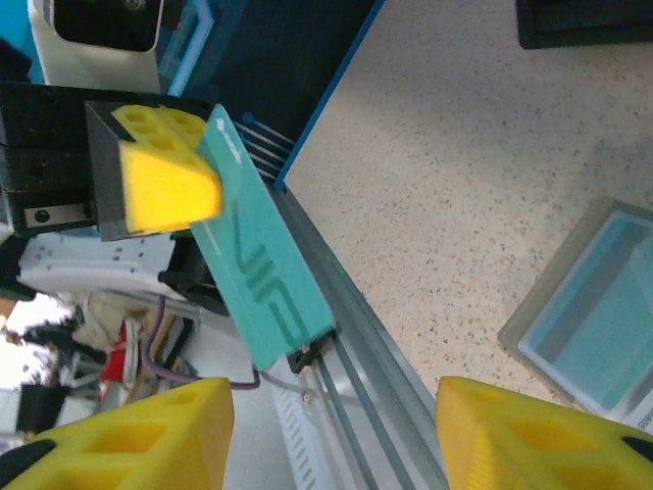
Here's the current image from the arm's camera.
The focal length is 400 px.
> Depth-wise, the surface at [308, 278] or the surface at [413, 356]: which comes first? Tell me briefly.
Going with the surface at [308, 278].
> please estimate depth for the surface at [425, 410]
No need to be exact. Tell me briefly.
Depth: 11 inches.
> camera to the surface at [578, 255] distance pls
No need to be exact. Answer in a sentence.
The depth is 9 inches.
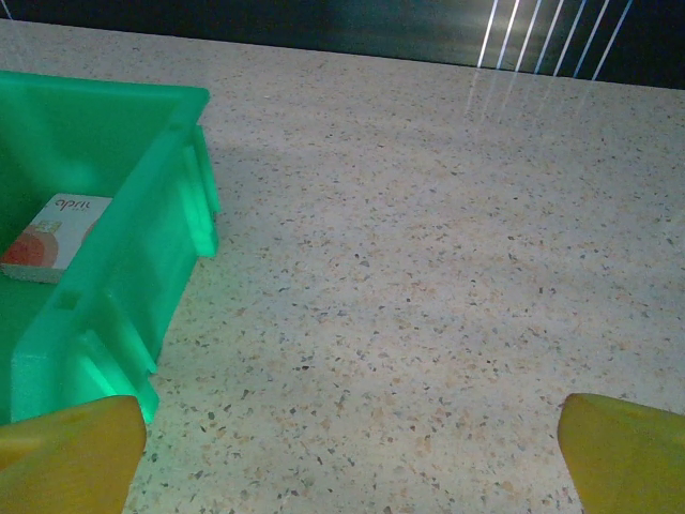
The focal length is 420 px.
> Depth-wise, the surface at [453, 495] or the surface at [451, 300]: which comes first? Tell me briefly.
Going with the surface at [453, 495].
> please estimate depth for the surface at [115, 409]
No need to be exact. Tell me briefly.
Depth: 3 inches.
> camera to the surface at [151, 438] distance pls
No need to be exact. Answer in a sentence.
The depth is 6 inches.
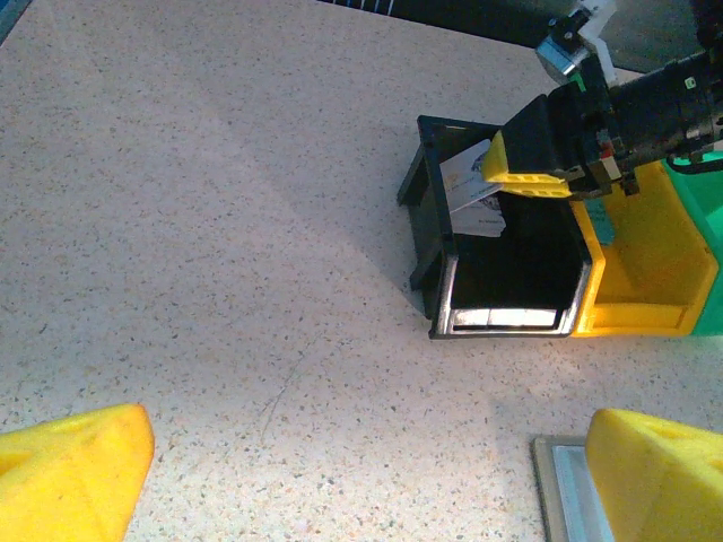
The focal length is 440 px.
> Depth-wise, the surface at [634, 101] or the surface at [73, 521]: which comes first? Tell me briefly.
Going with the surface at [73, 521].
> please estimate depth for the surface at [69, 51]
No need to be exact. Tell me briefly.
Depth: 17 inches.
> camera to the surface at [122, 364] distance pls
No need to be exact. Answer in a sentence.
The depth is 12 inches.
